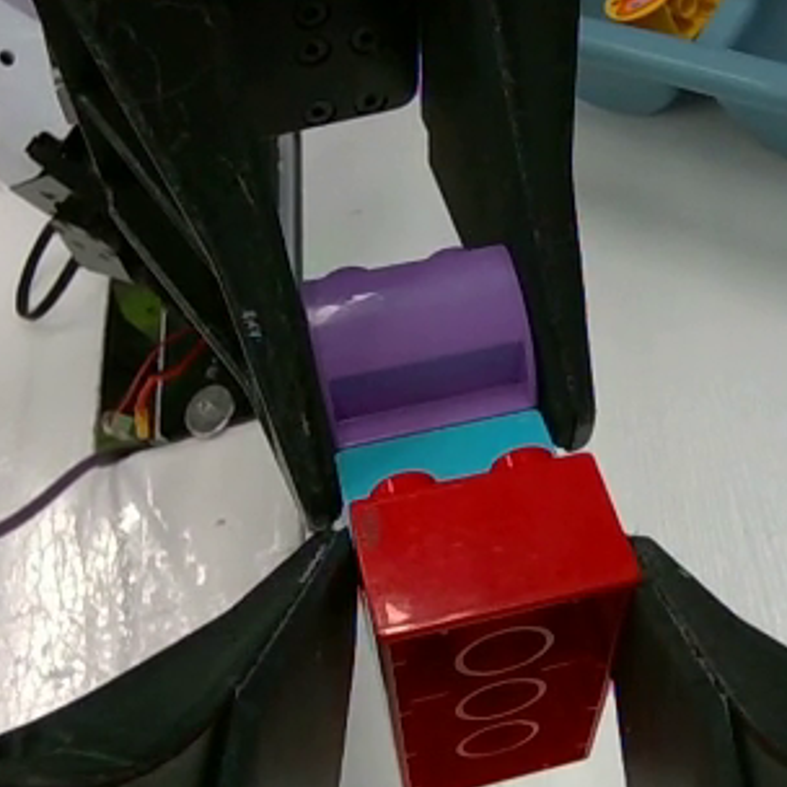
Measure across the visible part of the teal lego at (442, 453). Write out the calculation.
Actual size ≈ 3.0 cm
Opposite edges: (341, 477), (548, 430)
Apparent size = √((548 - 341)² + (477 - 430)²) = 212 px
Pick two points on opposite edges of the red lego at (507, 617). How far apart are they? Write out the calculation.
Actual size ≈ 3.1 cm
Opposite edges: (379, 644), (633, 592)
Apparent size = √((633 - 379)² + (644 - 592)²) = 259 px
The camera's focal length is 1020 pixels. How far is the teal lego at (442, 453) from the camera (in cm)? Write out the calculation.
Distance from the camera = focal length × actual size / apparent size = 1020 × 3.0 / 212 = 14.4 cm
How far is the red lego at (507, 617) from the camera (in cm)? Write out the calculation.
Distance from the camera = focal length × actual size / apparent size = 1020 × 3.1 / 259 = 12.2 cm
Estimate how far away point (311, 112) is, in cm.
18.4
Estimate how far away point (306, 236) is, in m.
0.588
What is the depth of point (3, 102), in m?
0.432
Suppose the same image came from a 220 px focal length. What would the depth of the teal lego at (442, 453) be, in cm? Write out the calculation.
Distance from the camera = focal length × actual size / apparent size = 220 × 3.0 / 212 = 3.1 cm
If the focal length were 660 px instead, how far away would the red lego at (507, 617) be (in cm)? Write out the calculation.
Distance from the camera = focal length × actual size / apparent size = 660 × 3.1 / 259 = 7.9 cm
